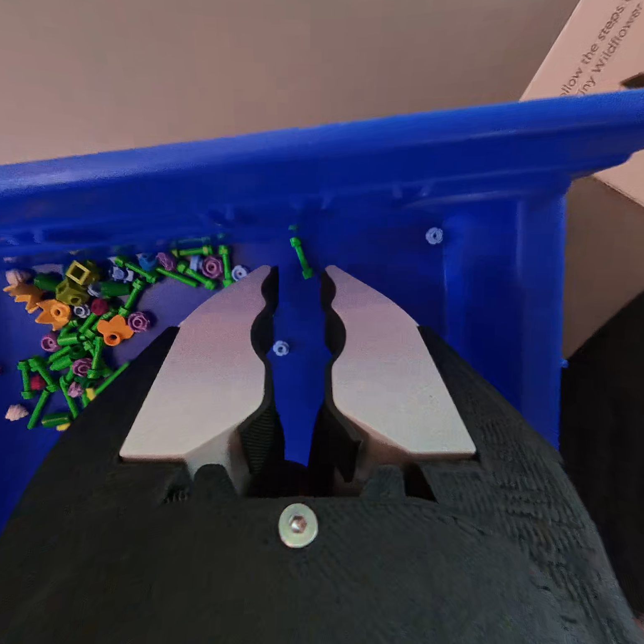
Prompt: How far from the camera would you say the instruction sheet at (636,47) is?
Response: Approximately 136 millimeters.

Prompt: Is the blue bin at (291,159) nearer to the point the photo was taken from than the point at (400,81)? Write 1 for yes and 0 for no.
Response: 1

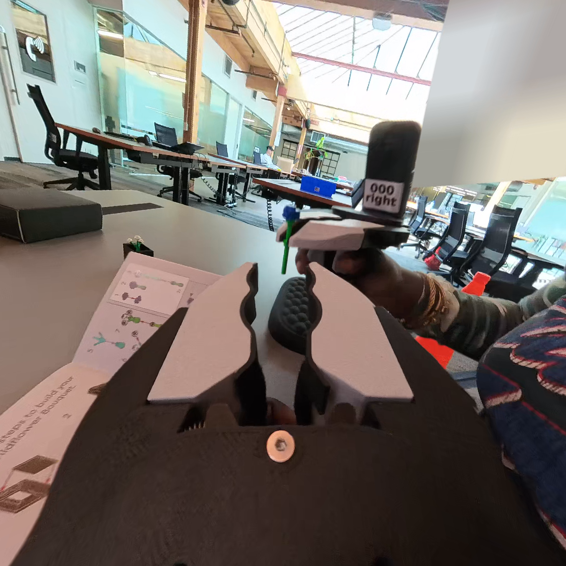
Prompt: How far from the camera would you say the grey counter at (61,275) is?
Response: Approximately 286 millimeters.

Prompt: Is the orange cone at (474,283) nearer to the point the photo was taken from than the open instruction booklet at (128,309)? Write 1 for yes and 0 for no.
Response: 0

